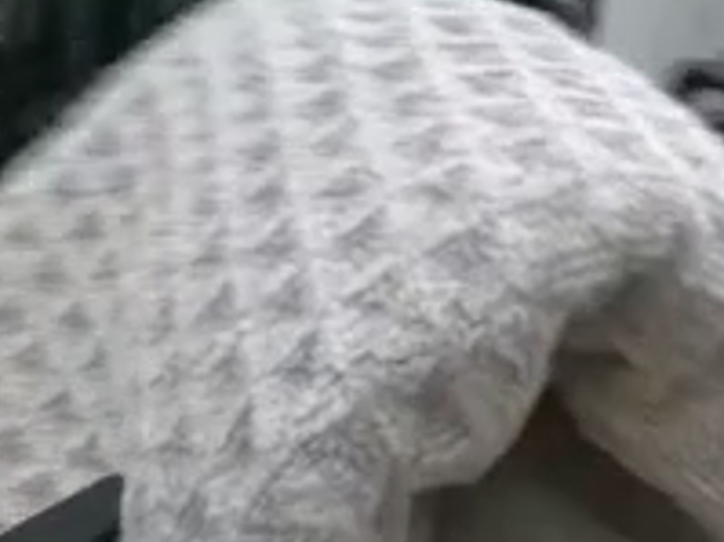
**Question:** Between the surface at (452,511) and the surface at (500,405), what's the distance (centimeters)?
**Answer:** About 1.7 cm

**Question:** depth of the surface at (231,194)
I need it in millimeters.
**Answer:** About 102 mm

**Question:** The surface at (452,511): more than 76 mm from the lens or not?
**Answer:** Yes

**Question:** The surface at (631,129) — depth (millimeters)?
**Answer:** About 91 mm

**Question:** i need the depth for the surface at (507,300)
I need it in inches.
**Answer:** About 3.2 in

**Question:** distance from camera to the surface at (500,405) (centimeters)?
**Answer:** About 8.4 cm

